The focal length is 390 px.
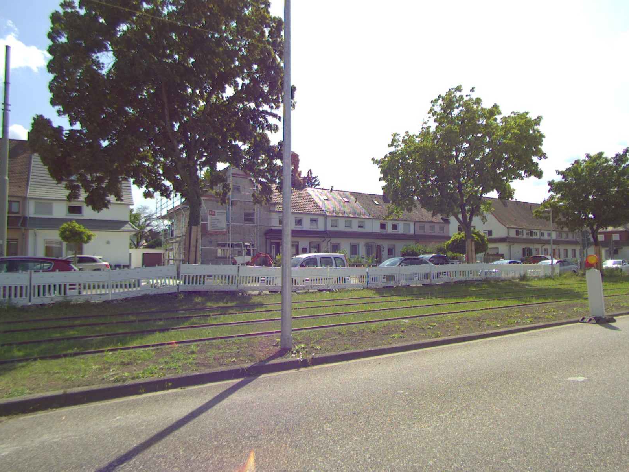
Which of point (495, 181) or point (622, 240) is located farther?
point (622, 240)

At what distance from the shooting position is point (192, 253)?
14696mm

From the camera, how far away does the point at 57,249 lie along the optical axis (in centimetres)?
2727

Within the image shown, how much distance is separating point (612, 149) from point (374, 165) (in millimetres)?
19582

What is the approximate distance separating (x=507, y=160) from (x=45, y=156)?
22027 mm

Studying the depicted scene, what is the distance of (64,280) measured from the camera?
38.8ft

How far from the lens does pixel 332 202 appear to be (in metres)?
42.2

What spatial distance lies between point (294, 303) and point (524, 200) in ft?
217

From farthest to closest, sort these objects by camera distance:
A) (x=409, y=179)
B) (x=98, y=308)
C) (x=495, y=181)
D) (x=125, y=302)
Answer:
(x=495, y=181), (x=409, y=179), (x=125, y=302), (x=98, y=308)

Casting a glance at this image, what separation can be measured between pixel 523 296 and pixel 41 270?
52.9 ft

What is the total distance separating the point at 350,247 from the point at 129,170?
27.1 m

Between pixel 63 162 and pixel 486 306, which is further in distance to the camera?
pixel 63 162

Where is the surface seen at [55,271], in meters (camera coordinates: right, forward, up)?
(-8.01, 11.70, -1.07)

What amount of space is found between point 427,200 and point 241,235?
1835cm

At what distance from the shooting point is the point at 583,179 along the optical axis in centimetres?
2955

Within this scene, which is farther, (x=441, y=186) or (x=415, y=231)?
(x=415, y=231)

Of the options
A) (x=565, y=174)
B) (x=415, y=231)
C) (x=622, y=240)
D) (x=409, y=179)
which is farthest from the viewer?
(x=622, y=240)

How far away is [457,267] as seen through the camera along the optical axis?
21.9 metres

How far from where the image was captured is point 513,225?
2244 inches

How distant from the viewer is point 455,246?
3754 cm

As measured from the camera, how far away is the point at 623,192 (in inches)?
1216

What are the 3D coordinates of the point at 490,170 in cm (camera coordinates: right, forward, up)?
(1012, 2274, 366)

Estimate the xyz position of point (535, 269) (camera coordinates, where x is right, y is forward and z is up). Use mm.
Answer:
(14765, 26386, -2150)
